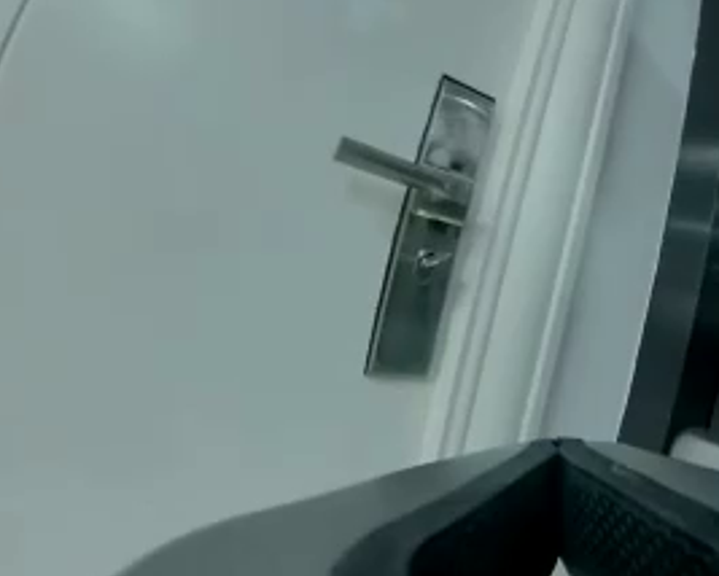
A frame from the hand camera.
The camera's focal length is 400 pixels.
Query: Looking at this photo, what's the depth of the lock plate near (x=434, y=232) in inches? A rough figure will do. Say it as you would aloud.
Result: Seventeen inches.
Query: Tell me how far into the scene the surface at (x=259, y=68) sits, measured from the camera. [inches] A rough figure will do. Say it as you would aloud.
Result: Fifteen inches.
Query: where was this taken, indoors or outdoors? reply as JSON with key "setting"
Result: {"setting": "indoors"}
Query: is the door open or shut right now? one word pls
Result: Shut
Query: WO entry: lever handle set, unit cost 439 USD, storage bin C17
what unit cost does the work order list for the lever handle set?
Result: 439 USD
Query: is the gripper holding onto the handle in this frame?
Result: No, the gripper isn't touching the handle.
